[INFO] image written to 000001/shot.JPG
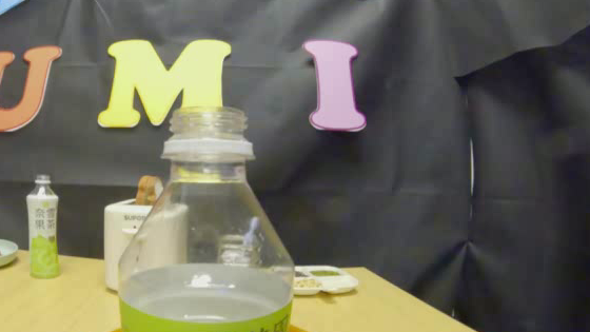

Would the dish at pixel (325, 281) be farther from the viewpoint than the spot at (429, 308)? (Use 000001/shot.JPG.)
Yes.
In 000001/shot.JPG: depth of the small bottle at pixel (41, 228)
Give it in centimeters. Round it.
48cm.
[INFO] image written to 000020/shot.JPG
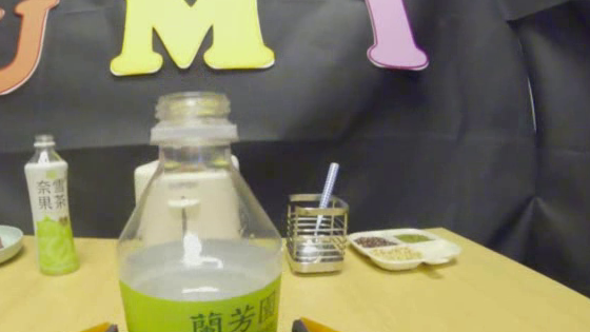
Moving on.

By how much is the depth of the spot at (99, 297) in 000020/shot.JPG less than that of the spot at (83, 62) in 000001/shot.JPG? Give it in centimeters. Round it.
45cm.
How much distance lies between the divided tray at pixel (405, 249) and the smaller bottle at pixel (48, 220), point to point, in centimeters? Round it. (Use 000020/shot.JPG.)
54cm.
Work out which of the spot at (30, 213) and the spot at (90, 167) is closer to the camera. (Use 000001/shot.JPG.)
The spot at (30, 213).
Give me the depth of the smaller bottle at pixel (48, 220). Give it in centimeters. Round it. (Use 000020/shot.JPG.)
36cm.
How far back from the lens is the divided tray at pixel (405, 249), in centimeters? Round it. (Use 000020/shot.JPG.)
51cm.
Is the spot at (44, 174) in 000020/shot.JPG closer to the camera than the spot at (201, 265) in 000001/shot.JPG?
No.
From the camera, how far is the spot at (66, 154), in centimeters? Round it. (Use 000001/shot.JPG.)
73cm.
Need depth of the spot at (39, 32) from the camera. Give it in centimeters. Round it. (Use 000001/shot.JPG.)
75cm.
